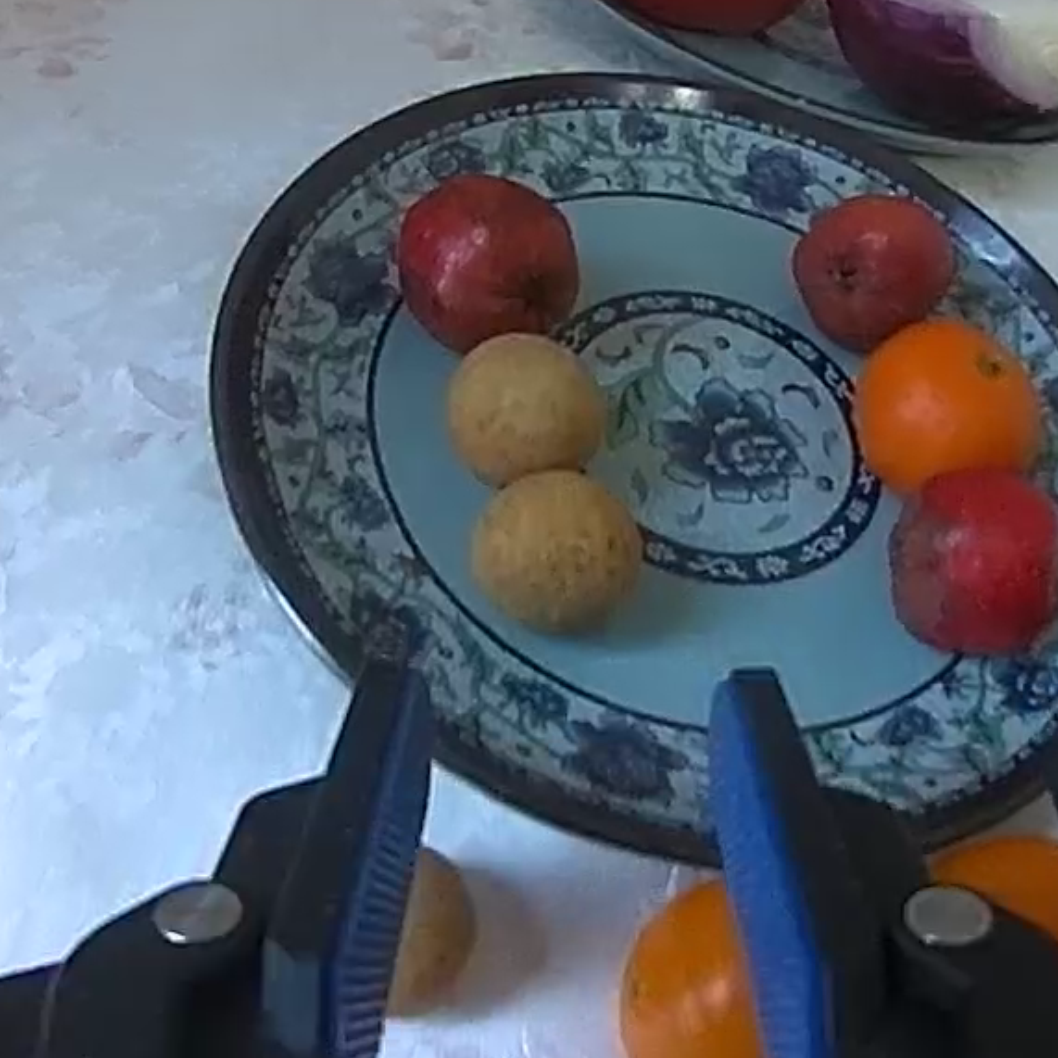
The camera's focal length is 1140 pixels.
from the camera's view, the smaller plate at column 808, row 58 is, relative to the cut red onion, on the left.
Camera depth of the smaller plate at column 808, row 58 relative to the brown fruit at column 519, row 408: farther.
If the robot picked up the brown fruit at column 519, row 408, it would carry it to the smaller plate at column 808, row 58 by moving it to the right in the frame.
